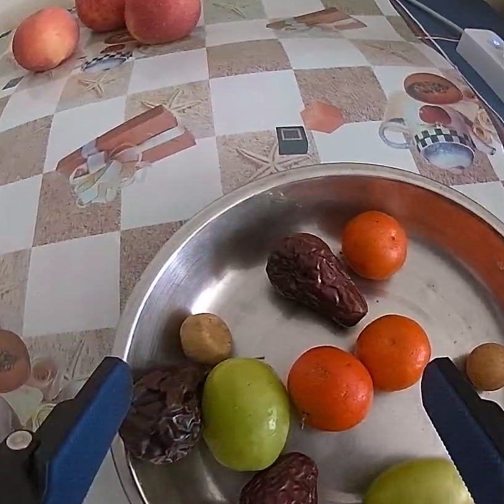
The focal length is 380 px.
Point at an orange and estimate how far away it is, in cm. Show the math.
Location: (329, 385)
Endpoints: (297, 408), (365, 367)
Span in the image = √((365 − 297)² + (408 − 367)²) = 79 px
Real span ≈ 3.2 cm
Distance from the camera = focal length × real span / span in the image = 380 × 3.2 / 79 = 15.4 cm
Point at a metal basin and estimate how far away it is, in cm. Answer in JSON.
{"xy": [472, 285], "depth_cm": 19.3}
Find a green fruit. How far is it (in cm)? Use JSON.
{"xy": [246, 402], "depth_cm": 13.8}
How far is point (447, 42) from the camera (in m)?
0.323
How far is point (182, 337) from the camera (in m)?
0.168
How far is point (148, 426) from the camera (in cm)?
11.9
